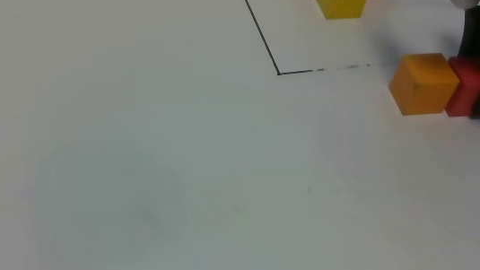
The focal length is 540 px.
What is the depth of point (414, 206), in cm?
45.6
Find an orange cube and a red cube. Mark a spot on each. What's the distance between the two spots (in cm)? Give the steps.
Orange cube: pixel (423, 83), depth ≈ 49.4 cm
Red cube: pixel (464, 87), depth ≈ 49.8 cm
Offset across the image ≈ 3.8 cm
Depth offset = 49.8 - 49.4 = 0.4 cm
Distance = sqrt(offset across the image^2 + depth offset^2) = sqrt(3.8^2 + 0.4^2) = 3.8 cm
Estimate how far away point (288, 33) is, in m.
0.593
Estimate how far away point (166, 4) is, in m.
0.613
